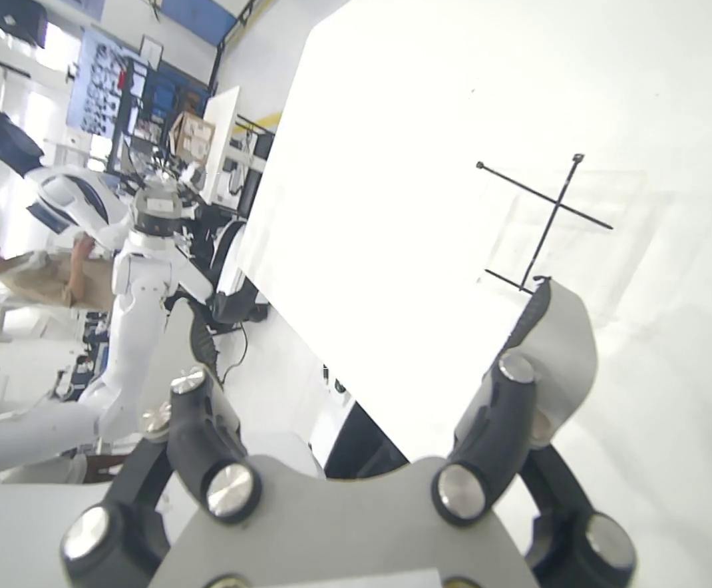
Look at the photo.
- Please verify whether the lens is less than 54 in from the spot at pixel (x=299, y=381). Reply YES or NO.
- NO
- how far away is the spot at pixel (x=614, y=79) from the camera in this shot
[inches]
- 8.4 in
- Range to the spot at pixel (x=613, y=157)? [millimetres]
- 208 mm
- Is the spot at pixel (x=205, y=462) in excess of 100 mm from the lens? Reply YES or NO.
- NO
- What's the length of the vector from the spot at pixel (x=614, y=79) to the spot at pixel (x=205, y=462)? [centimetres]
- 32.9 cm
